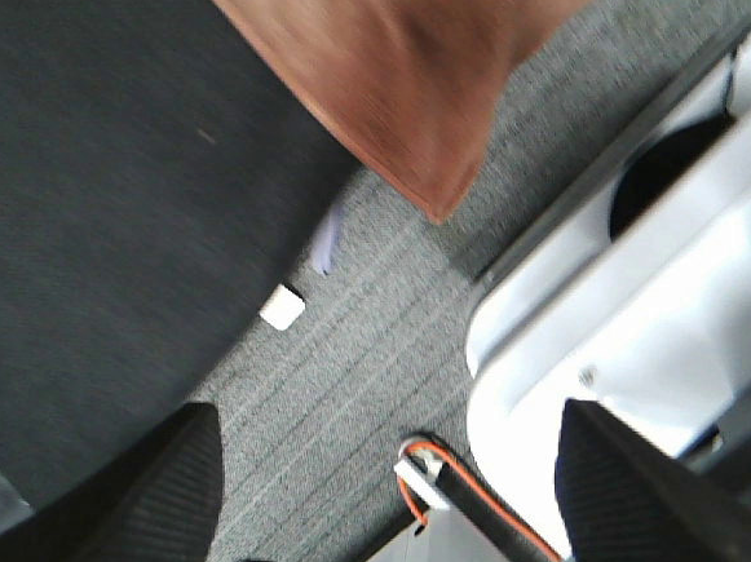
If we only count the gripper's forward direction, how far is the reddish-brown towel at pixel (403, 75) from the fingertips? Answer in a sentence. Moving straight along its axis, the tool tip reaches the level of the reddish-brown towel at pixel (403, 75) after 13.5 centimetres.
